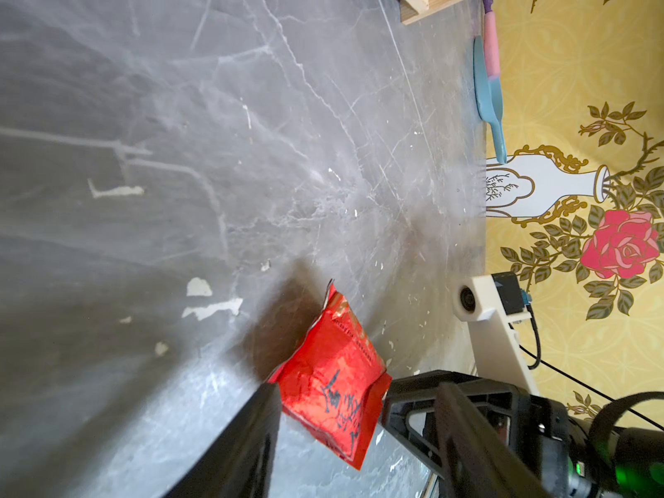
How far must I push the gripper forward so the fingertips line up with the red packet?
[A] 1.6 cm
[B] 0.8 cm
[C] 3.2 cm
[C]

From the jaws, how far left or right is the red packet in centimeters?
Left by 1.0 cm

